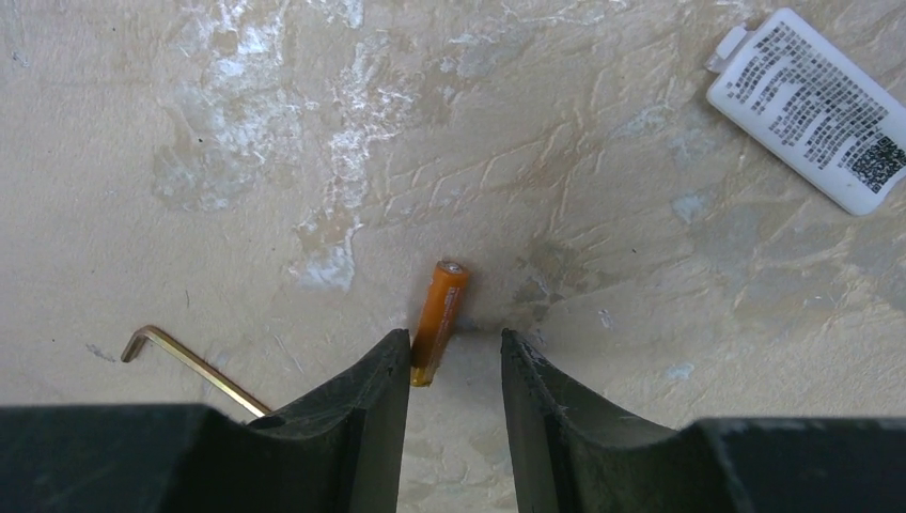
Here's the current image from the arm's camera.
- Is the orange battery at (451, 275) on the gripper's line, within 5 centimetres?
- Yes.
- State the distance between the gripper fingertips and the hex key. Tell me briefly.
- That's about 12 centimetres.
- Determine the axial distance between the fingertips and the orange battery. Tell me briefly.
- 1 centimetre.
